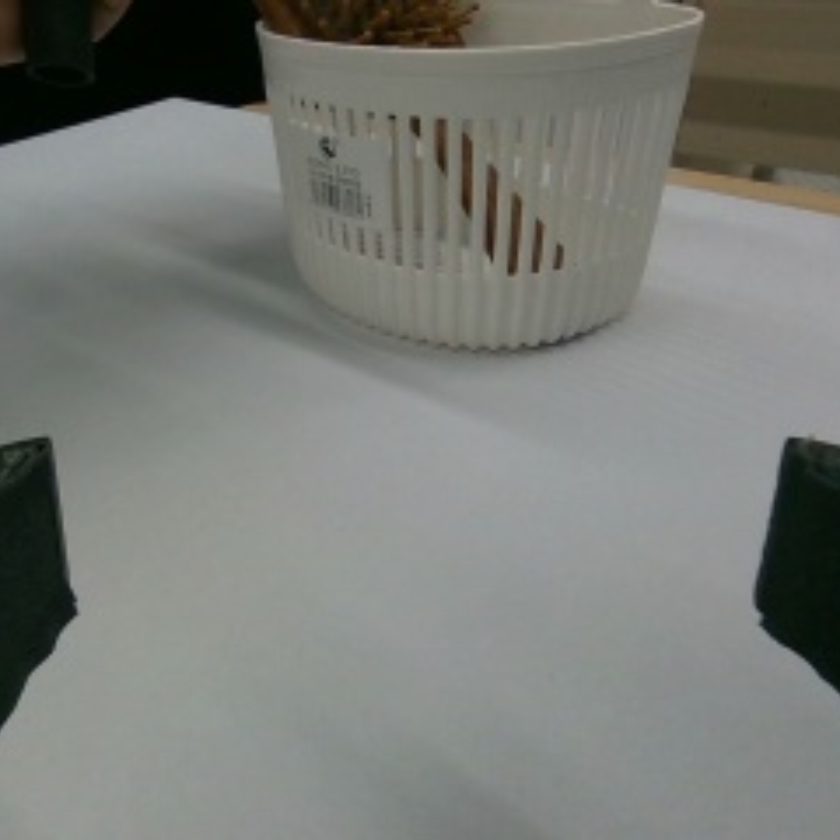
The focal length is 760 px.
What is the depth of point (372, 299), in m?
0.278
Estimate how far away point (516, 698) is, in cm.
15.9
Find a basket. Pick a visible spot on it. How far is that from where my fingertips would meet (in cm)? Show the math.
Where the fingertips would meet: at (401, 463), depth ≈ 11.2 cm
Basket: at (474, 159), depth ≈ 23.2 cm
Ahead = object depth - fingertip depth = 23.2 - 11.2 = 12.0 cm
Right of the fingertips ≈ 3.2 cm
Down from the fingertips ≈ -8.6 cm
Total distance = √(ahead² + right² + down²) = √(12.0² + 3.2² + (-8.6)²) = 15.1 cm
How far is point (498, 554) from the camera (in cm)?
19.4
